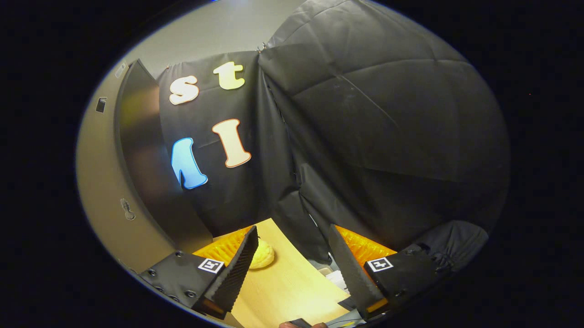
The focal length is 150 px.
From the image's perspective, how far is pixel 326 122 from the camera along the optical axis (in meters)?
0.512

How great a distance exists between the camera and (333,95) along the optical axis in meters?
0.411

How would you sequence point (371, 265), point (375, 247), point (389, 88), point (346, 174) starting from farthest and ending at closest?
point (346, 174) > point (389, 88) > point (375, 247) > point (371, 265)

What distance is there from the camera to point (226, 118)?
72.3cm

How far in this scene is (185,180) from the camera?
23.43 inches

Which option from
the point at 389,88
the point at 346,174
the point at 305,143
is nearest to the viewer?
the point at 389,88

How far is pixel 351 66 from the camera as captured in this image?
292 millimetres

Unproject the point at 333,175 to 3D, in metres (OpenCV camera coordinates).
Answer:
(0.195, 0.043, 0.674)

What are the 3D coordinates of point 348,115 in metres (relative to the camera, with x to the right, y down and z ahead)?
(0.178, -0.185, 0.410)

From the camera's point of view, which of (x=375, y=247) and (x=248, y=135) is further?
(x=248, y=135)

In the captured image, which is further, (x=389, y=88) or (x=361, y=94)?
(x=361, y=94)

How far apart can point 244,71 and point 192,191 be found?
890mm

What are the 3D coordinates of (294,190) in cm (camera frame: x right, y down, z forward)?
(1.7, 16.4, 92.1)

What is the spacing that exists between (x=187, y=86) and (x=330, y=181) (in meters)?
1.022

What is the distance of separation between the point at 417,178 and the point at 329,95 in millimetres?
412

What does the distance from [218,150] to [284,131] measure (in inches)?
15.61

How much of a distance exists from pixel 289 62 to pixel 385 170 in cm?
63.8

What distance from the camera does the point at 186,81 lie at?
21.05 inches

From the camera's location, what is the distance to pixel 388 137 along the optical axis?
0.332 metres

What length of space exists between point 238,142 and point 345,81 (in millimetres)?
652

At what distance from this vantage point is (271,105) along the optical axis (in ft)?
2.610

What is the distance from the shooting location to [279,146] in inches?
33.62

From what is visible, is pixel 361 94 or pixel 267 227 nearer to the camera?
pixel 361 94
